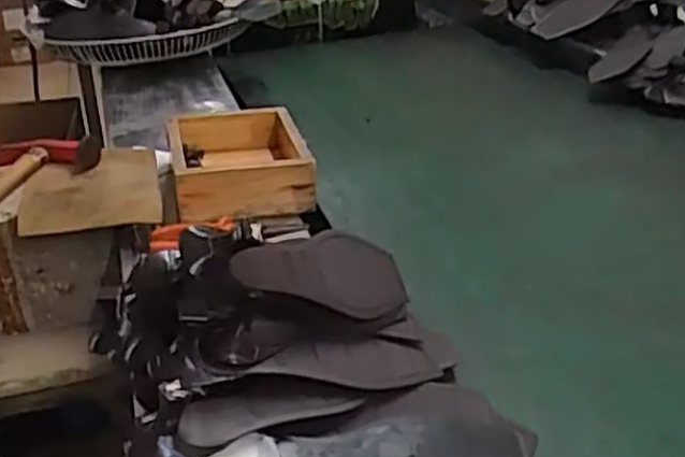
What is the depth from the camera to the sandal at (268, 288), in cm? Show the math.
Opposite edges: (128, 284), (403, 284)
True size parallel to the image plane ≈ 20.6 cm
Apparent size = 403 - 128 = 275 px
Focal length ≈ 810 px
Distance = focal length · true size / apparent size = 810 · 20.6 / 275 = 60.7 cm
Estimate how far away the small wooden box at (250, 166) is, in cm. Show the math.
Opposite edges: (171, 165), (316, 165)
True size parallel to the image plane ≈ 16.4 cm
Apparent size = 316 - 171 = 145 px
Distance = focal length · true size / apparent size = 810 · 16.4 / 145 = 91.6 cm
